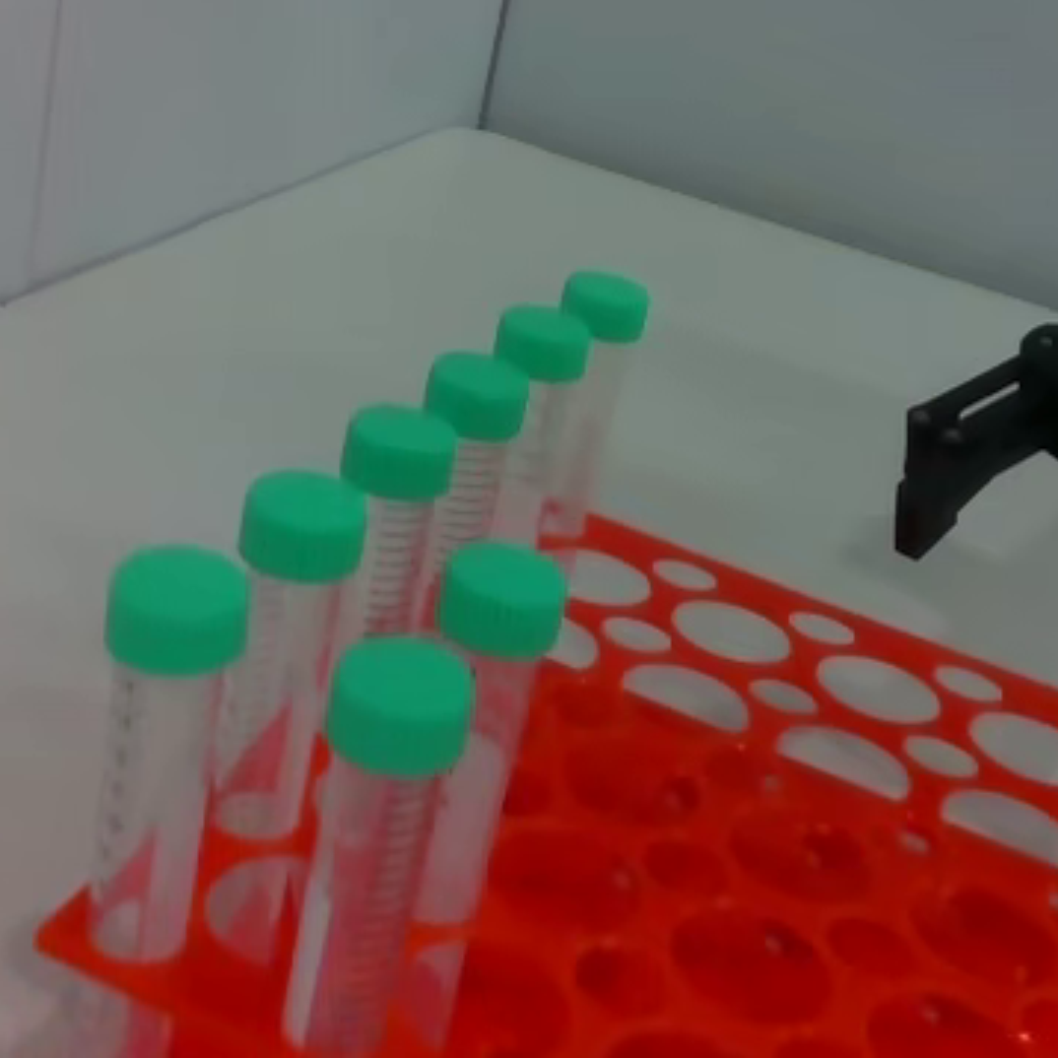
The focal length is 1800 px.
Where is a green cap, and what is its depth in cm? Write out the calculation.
Position in the image: (403, 690)
Opposite edges: (329, 696), (472, 717)
Size in pixels = sqrt((472 - 329)^2 + (717 - 696)^2) = 145 px
True size: about 2.1 cm
Depth = focal length * true size / size in pixels = 1800 * 2.1 / 145 = 26.1 cm
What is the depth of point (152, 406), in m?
0.576
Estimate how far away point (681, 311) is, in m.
0.768
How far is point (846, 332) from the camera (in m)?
0.793
